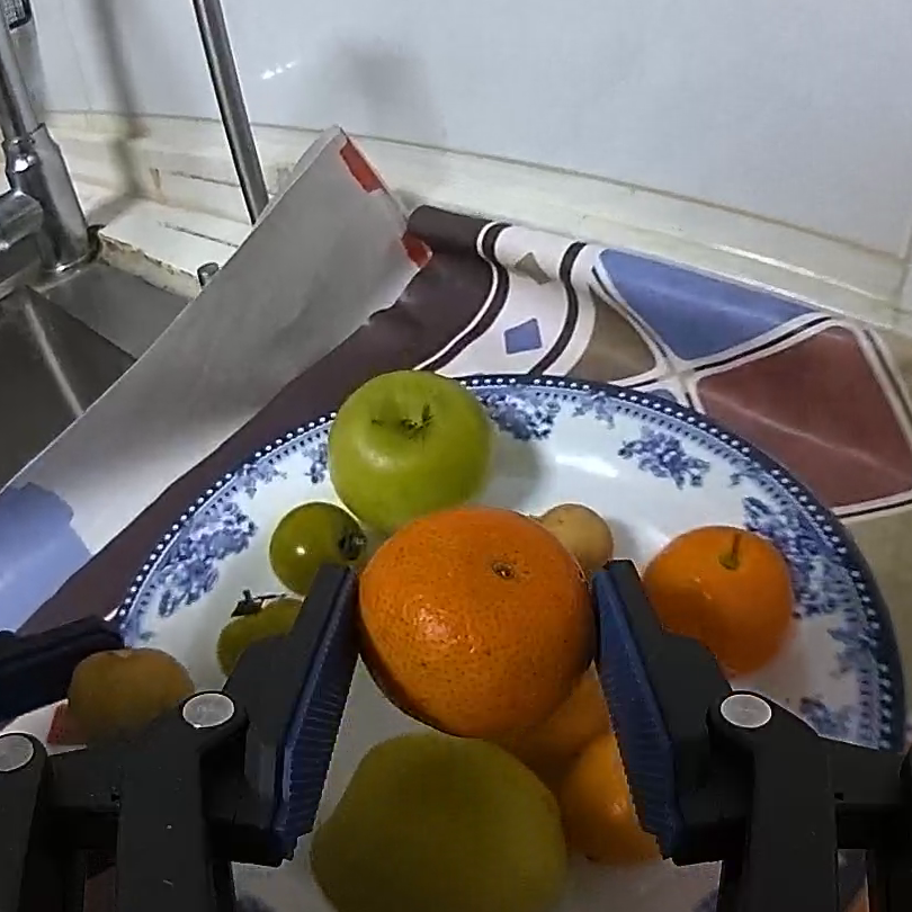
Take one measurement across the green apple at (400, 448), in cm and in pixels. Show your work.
Physical size: about 4.8 cm
Opposite edges: (330, 477), (485, 413)
Apparent size = sqrt((485 - 330)^2 + (477 - 413)^2) = 168 px
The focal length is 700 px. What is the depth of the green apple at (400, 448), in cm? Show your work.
Distance from the camera = focal length * physical size / apparent size = 700 * 4.8 / 168 = 20.0 cm
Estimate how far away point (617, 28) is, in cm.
22.1
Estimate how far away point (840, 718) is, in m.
0.142
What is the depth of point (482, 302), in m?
0.298
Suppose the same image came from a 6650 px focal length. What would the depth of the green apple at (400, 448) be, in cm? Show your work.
Distance from the camera = focal length * physical size / apparent size = 6650 * 4.8 / 168 = 190.0 cm
